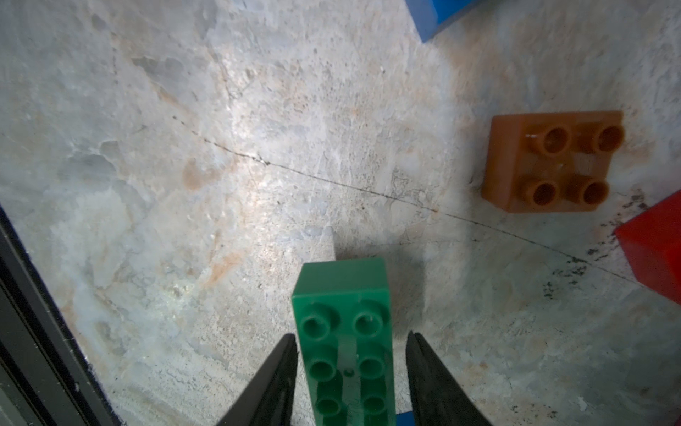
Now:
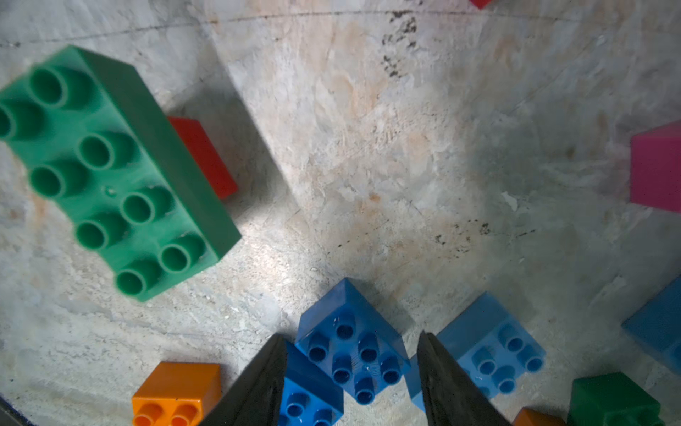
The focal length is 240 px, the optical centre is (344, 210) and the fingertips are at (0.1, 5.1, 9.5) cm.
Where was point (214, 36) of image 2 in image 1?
[428, 219]
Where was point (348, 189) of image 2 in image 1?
[467, 353]
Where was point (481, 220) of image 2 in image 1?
[553, 408]
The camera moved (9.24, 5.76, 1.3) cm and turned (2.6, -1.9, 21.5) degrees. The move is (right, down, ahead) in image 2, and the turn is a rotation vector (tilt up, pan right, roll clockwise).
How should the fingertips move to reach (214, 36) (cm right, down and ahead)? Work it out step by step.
Match in image 1: (428, 219)
Lens distortion: small
Without the rotation = (428, 219) rotated by (-2.6, 1.9, -21.5) degrees = (436, 197)
Parallax in x = 436 - 214 = 222 px
Pixels from centre = 436 - 344 = 92 px
Depth = (focal length * move right - pixels from centre * move ahead) / parallax = (240 * 9.24 - 92 * 1.3) / 222 = (2217.6 - 119.6) / 222 = 2098 / 222 = 9.5 cm
Right of the camera ~ -5.2 cm
Down from the camera ~ -6.4 cm
Offset = (right, down, depth) - fingertips = (-5.2, -6.4, 9.5) - (0.1, 5.1, 9.5) = (-5.3, -11.5, 0.0) cm
If I closed now, would that point be between the fingertips? no
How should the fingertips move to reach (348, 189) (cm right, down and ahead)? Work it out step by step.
Match in image 1: (467, 353)
Lens distortion: small
Without the rotation = (467, 353) rotated by (-2.6, 1.9, -21.5) degrees = (529, 311)
Parallax in x = 529 - 348 = 181 px
Pixels from centre = 529 - 344 = 185 px
Depth = (focal length * move right - pixels from centre * move ahead) / parallax = (240 * 9.24 - 185 * 1.3) / 181 = (2217.6 - 240.5) / 181 = 1977.1 / 181 = 10.9 cm
Right of the camera = (x - centre x) * depth / focal length = (348 - 344) * 10.9 / 240 = 0.2 cm
Down from the camera = (y - centre y) * depth / focal length = (189 - 210) * 10.9 / 240 = -1.0 cm
Offset = (right, down, depth) - fingertips = (0.2, -1.0, 10.9) - (0.1, 5.1, 9.5) = (0.1, -6.1, 1.4) cm
If I closed now, would that point be between the fingertips? no
